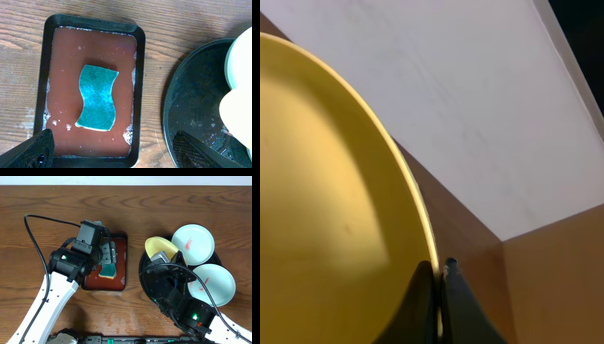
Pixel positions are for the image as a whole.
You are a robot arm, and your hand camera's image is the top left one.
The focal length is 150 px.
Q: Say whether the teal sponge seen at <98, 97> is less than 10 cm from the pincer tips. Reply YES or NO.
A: NO
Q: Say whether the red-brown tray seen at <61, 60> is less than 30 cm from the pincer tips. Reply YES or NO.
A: YES
